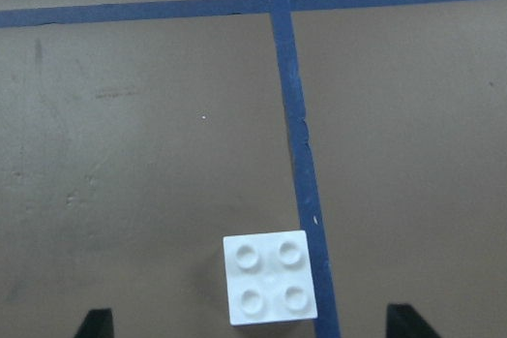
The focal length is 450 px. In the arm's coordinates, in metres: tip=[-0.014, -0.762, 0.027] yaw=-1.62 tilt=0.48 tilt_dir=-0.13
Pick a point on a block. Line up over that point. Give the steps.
Block: pixel (266, 264)
Going straight down, the gripper lands at: (246, 318)
Gap right in the picture ~ 0.008 m
Gap up in the picture ~ 0.018 m
Picture right, in the arm's axes = (cos(yaw), sin(yaw)) = (cos(-1.62), sin(-1.62)) = (-0.049, -0.999)
Picture up, in the arm's axes = (-sin(yaw), cos(yaw)) = (0.999, -0.049)
Move = gap right * picture right + gap up * picture up = 0.008 * (-0.049, -0.999) + 0.018 * (0.999, -0.049) = (0.018, -0.009) m
Target = tip + move = (-0.014, -0.762) + (0.018, -0.009) = (0.004, -0.771) m
Length of the move = sqrt(0.018**2 + (-0.009)**2) = 0.02012 m
Already lined up (within 0.02 m)? 0.02012 >= 0.02, so no
